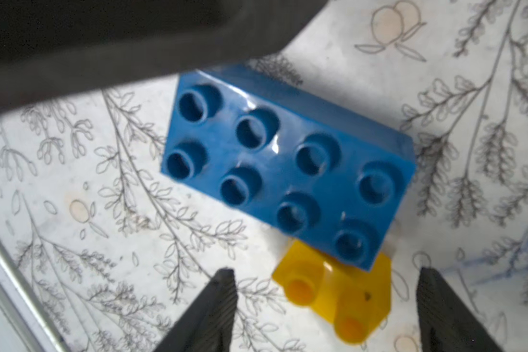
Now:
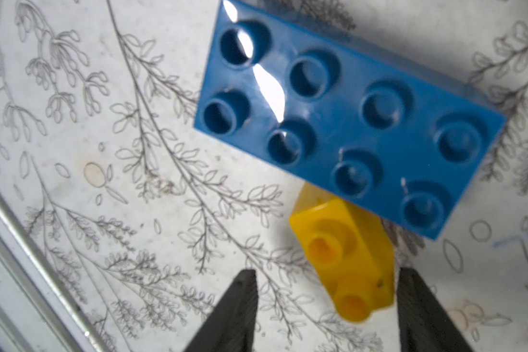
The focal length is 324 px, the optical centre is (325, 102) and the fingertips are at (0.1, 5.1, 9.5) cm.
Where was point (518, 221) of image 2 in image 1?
[453, 252]
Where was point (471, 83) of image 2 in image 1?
[402, 131]
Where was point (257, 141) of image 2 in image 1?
[213, 184]
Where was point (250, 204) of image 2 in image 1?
[218, 238]
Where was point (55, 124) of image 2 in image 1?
[44, 165]
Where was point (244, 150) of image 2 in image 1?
[203, 192]
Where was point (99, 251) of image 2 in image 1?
[82, 283]
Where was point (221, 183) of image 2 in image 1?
[192, 218]
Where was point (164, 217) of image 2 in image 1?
[141, 250]
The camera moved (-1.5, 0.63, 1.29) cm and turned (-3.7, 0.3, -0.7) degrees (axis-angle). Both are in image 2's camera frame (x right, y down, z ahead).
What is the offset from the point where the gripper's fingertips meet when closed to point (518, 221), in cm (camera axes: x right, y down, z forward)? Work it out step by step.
Match in image 1: (453, 252)
Lens distortion: small
Corrected for the turn = (453, 252) rotated by (3.7, -0.3, 0.7) degrees = (446, 229)
Disparity in x = 446 - 518 = -72 px
Pixels from centre = 446 - 325 = 121 px
Depth = (focal length × move right - pixels from centre × move ahead) / disparity = (324 × (-1.5) - 121 × 1.29) / (-72) = (-486 - 156.09) / (-72) = -642.09 / (-72) = 8.9 cm
Right of the camera ≈ 5.3 cm
Down from the camera ≈ 3.1 cm
From the fingertips = (right, down, depth) - fingertips = (5.3, 3.1, 8.9) - (0.1, 5.1, 9.5) = (5.2, -2.0, -0.6) cm
Would the fingertips close on that exact spot? no
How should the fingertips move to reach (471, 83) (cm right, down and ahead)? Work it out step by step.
Match in image 1: (402, 131)
Lens distortion: small
Corrected for the turn = (402, 131) rotated by (3.7, -0.3, 0.7) degrees = (400, 111)
Disparity in x = 400 - 471 = -71 px
Pixels from centre = 400 - 325 = 75 px
Depth = (focal length × move right - pixels from centre × move ahead) / disparity = (324 × (-1.5) - 75 × 1.29) / (-71) = (-486 - 96.75) / (-71) = -582.75 / (-71) = 8.2 cm
Right of the camera = (x - centre x) × depth / focal length = (471 - 325) × 8.2 / 324 = 3.7 cm
Down from the camera = (y - centre y) × depth / focal length = (83 - 102) × 8.2 / 324 = -0.5 cm
From the fingertips = (right, down, depth) - fingertips = (3.7, -0.5, 8.2) - (0.1, 5.1, 9.5) = (3.6, -5.6, -1.3) cm
Would the fingertips close on that exact spot? no
